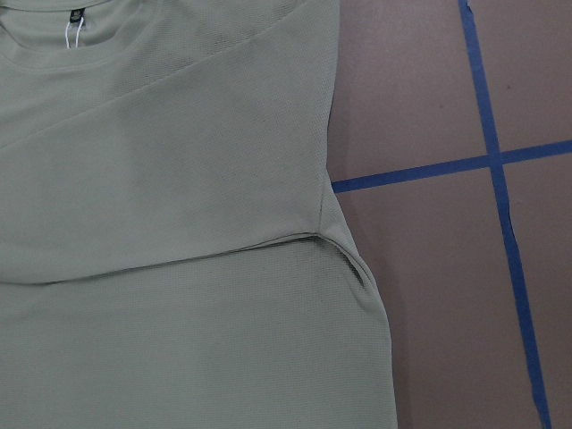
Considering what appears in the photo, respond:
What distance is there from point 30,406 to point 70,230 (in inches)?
6.65

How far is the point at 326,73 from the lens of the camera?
353mm

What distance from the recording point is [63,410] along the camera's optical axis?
38.0 cm

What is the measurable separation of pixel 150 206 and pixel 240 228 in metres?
0.088

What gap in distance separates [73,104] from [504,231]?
40.7cm

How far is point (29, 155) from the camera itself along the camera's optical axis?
0.403 meters

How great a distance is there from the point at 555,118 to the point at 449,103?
0.084 meters

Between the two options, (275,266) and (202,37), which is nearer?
(275,266)

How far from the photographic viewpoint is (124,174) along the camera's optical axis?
38.5 centimetres

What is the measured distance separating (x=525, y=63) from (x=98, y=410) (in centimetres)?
47.8

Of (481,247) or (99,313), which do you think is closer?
(481,247)

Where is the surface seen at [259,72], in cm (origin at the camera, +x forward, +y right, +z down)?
(37.1, -2.5, -12.6)

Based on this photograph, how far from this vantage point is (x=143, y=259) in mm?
375

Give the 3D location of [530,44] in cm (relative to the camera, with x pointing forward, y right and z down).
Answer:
(34.0, 20.1, -14.0)

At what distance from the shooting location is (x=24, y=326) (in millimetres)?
392

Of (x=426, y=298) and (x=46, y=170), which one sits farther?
(x=46, y=170)

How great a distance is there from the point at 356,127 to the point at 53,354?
348 mm

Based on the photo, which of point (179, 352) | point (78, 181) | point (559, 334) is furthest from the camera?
point (78, 181)

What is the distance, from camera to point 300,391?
1.141ft

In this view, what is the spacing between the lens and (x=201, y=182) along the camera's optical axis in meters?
0.372

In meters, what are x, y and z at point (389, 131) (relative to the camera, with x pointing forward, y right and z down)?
(0.354, 0.087, -0.070)

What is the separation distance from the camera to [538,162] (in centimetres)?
33.3

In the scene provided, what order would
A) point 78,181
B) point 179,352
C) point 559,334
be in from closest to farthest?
point 559,334 → point 179,352 → point 78,181
